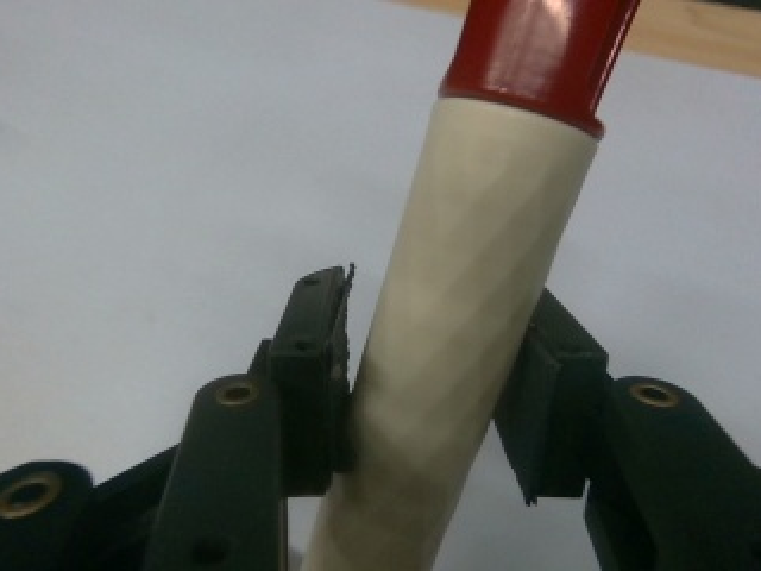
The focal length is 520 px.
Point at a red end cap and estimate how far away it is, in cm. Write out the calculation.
Pixel: (536, 53)
Edge pixels: (464, 28), (609, 67)
Apparent span = √((609 − 464)² + (67 − 28)²) = 150 px
True span ≈ 2.0 cm
Distance from the camera = focal length × true span / apparent span = 520 × 2.0 / 150 = 6.9 cm
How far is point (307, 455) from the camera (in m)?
0.08
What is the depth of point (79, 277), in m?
0.23
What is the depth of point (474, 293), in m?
0.07
